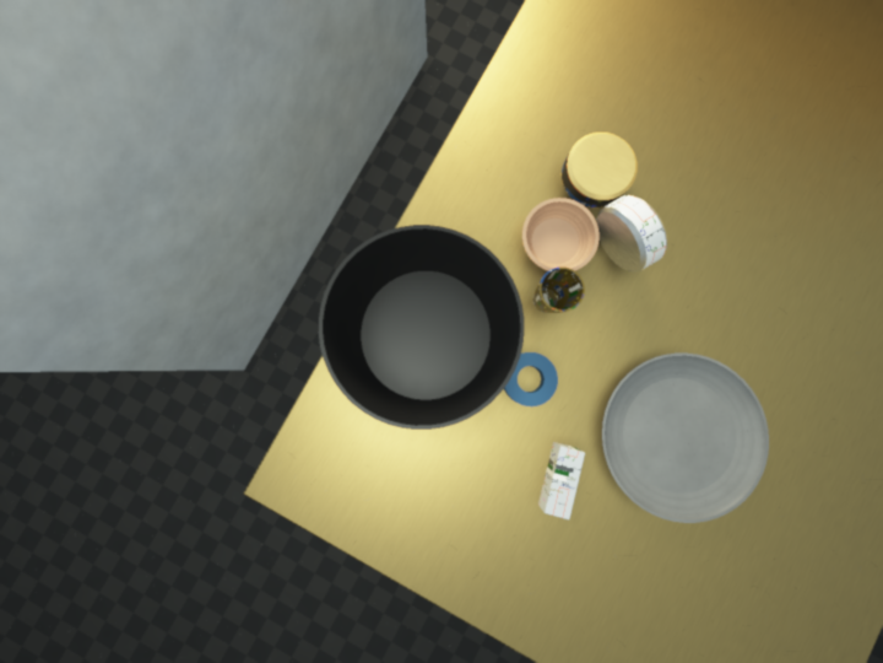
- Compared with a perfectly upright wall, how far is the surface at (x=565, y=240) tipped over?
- Approx. 90°.
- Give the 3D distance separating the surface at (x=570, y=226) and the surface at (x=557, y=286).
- Approx. 85 millimetres.
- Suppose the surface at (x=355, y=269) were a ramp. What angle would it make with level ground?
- Approx. 88°.
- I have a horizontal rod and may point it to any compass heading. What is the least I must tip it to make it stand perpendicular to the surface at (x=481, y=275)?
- Approx. 9°.
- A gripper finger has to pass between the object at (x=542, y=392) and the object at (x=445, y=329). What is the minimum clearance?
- Approx. 16 millimetres.
